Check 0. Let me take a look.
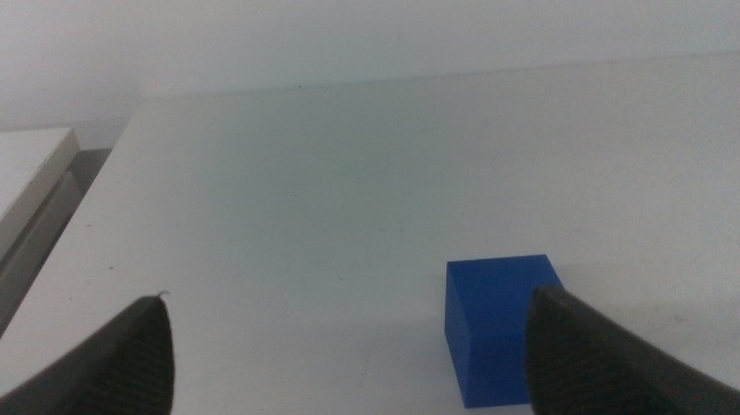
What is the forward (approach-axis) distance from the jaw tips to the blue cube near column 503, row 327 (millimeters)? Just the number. 114
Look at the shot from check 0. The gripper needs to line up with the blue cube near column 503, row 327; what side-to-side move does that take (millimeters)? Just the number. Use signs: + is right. 72
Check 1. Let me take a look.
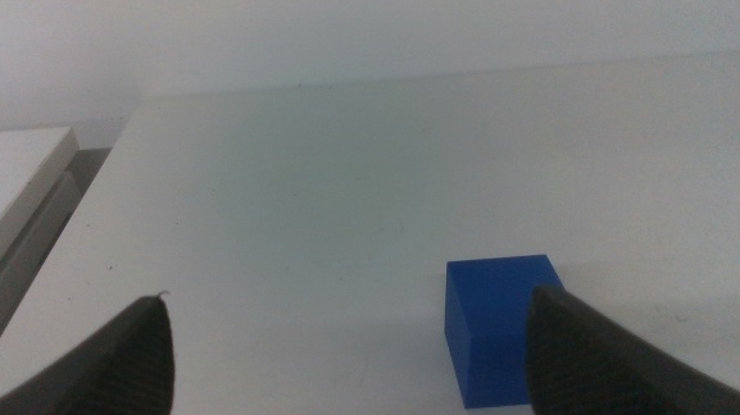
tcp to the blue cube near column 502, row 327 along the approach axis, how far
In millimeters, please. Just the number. 114
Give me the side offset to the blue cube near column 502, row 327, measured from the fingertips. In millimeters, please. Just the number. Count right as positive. 71
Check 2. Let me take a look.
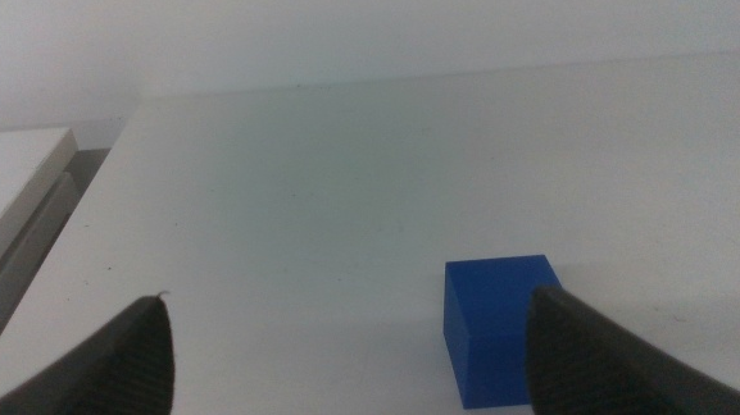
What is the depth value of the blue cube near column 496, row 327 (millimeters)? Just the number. 257
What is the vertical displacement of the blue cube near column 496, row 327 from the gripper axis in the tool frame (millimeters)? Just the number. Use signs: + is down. 83
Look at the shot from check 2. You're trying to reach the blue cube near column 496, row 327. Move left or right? right
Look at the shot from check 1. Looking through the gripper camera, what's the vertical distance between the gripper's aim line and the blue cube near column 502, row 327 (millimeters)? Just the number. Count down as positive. 82
